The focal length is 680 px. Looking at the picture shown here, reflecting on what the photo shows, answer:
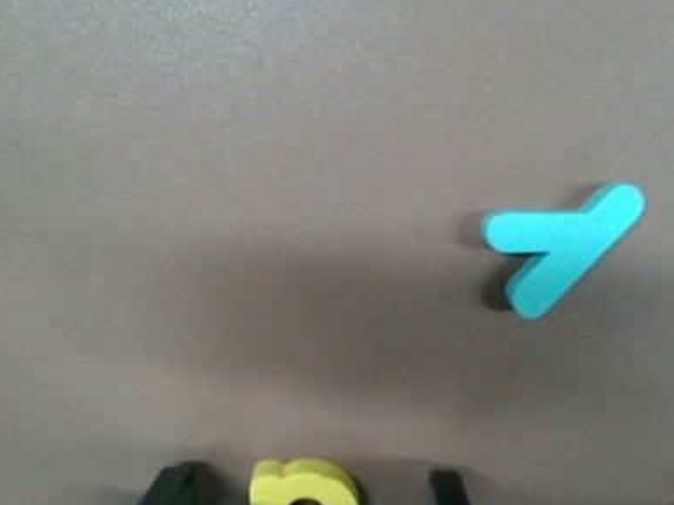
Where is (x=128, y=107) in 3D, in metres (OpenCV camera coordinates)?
(-0.044, -0.031, 0.145)

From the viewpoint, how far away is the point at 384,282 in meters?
0.150

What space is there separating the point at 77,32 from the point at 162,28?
0.018 metres

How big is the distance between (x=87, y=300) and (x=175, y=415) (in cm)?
3.3

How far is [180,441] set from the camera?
0.158 m

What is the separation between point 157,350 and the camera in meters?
0.154

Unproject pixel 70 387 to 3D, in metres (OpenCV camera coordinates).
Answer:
(-0.061, 0.031, 0.156)

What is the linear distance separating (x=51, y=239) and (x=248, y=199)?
0.147 ft

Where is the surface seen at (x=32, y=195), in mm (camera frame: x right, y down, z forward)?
(-67, -12, 149)

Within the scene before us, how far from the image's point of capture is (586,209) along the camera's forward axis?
0.140m

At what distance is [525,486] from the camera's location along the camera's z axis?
6.18 inches

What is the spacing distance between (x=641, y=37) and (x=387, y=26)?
0.054 m

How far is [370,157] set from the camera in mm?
145

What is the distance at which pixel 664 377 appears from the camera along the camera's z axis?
5.96 inches

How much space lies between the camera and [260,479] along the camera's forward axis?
0.152 meters

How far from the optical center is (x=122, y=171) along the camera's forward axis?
14.8cm

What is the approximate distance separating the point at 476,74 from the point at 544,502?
10.0cm

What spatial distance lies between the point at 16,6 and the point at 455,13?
0.301 ft
